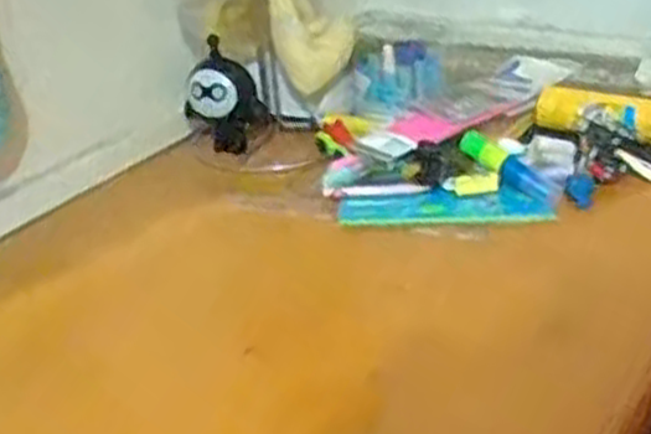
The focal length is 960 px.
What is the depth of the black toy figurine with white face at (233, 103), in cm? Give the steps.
Opposite edges: (212, 35), (241, 155)
Actual size ≈ 10.0 cm
Size in pixels = √((241 - 212)² + (155 - 35)²) = 123 px
Distance from the camera = focal length × actual size / size in pixels = 960 × 10.0 / 123 = 78.0 cm
